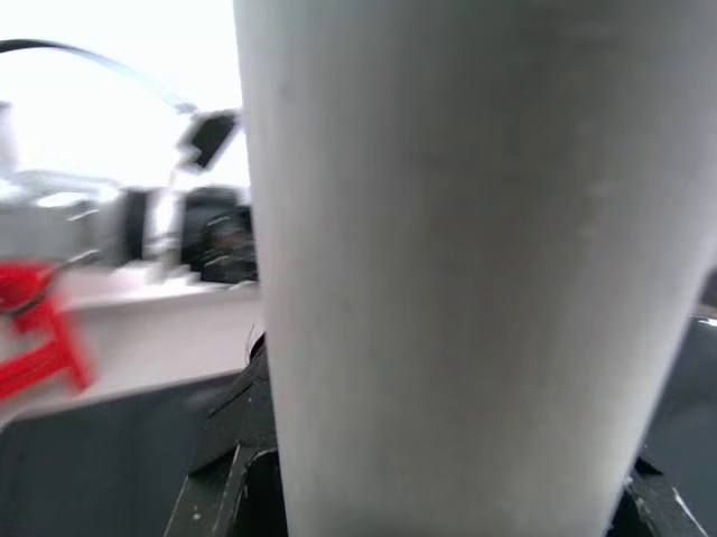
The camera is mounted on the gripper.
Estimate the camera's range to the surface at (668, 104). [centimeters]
Approx. 3.8 centimeters
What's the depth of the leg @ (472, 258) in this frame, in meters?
Approx. 0.043 meters
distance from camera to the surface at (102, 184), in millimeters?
Approx. 280 millimeters
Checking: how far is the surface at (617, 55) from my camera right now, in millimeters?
Approx. 37 millimeters
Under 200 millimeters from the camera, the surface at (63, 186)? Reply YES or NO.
NO
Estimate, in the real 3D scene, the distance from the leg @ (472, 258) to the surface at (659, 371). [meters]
Approx. 0.029 meters
